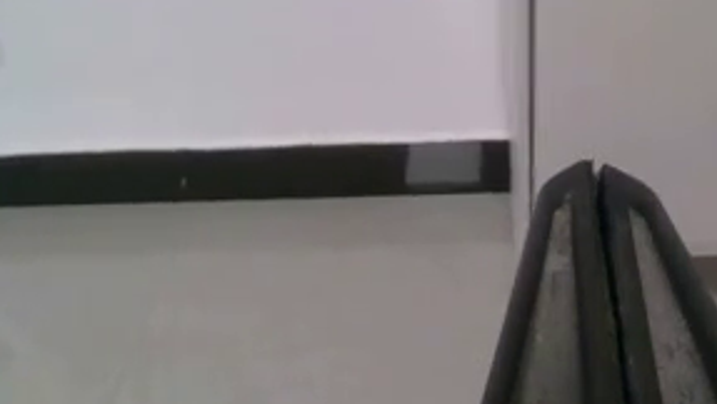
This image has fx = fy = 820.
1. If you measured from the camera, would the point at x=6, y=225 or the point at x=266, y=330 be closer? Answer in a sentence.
It's the point at x=266, y=330.
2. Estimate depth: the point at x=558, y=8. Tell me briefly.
485 millimeters.
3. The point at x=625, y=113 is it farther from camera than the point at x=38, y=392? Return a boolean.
False
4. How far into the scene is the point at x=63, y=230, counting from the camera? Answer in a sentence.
The point at x=63, y=230 sits about 891 millimeters away.
